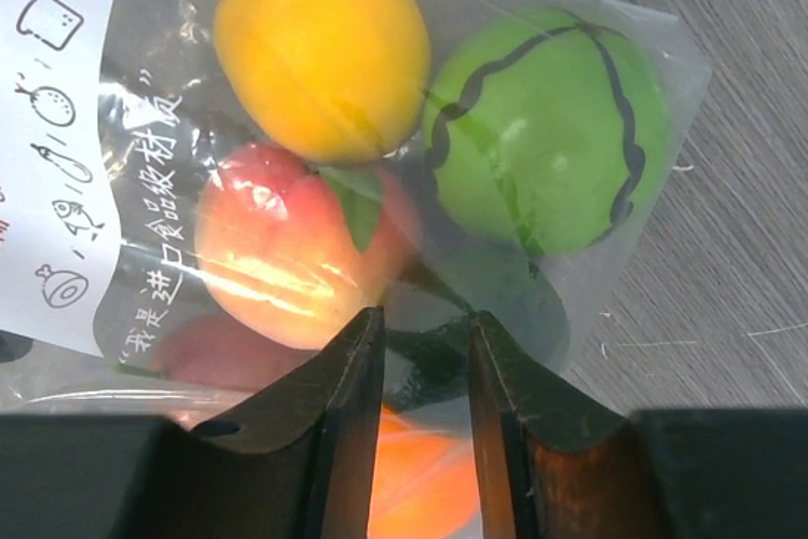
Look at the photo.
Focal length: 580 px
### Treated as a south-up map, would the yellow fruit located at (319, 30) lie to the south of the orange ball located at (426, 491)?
yes

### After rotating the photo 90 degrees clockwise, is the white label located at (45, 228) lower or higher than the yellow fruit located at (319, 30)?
higher

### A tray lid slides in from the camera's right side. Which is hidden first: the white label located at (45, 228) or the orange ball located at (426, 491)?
the orange ball

